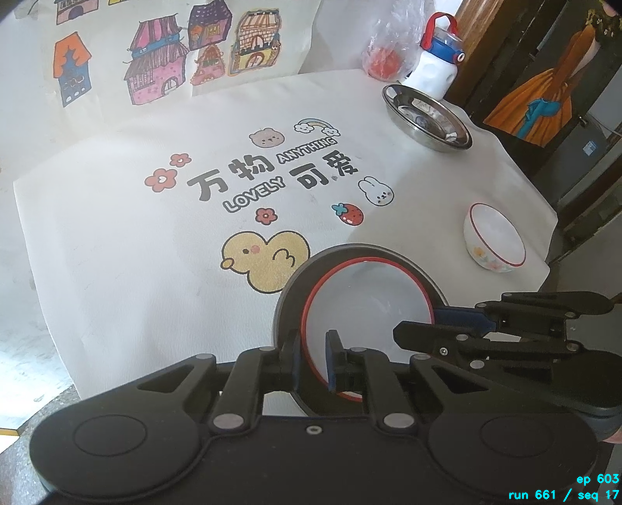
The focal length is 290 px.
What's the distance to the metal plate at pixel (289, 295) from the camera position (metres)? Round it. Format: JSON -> {"result_m": 0.16}
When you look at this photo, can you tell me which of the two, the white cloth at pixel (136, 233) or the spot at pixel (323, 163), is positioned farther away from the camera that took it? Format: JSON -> {"result": "spot at pixel (323, 163)"}
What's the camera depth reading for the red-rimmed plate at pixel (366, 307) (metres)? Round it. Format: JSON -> {"result_m": 0.18}
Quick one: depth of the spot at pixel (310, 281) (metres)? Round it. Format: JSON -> {"result_m": 0.17}
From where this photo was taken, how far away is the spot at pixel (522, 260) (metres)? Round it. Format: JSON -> {"result_m": 0.27}
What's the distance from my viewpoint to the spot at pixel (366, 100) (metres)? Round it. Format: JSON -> {"result_m": 0.41}
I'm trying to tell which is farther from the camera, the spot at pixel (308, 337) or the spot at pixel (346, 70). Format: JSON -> {"result": "spot at pixel (346, 70)"}
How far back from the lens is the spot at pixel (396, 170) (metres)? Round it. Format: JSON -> {"result_m": 0.33}
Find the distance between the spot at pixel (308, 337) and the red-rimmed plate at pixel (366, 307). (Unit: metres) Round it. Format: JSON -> {"result_m": 0.05}
